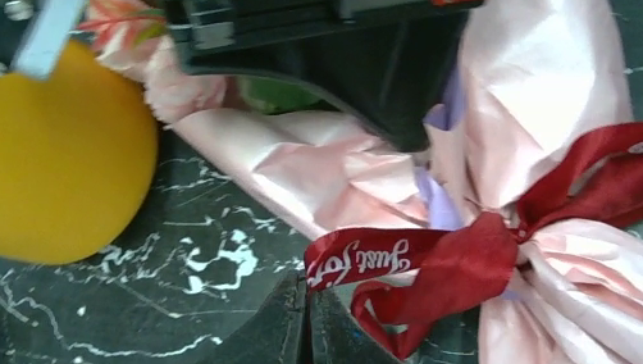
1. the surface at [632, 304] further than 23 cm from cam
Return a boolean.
false
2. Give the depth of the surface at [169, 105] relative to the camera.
25.1 cm or so.
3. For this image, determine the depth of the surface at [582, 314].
The depth is 17.8 cm.
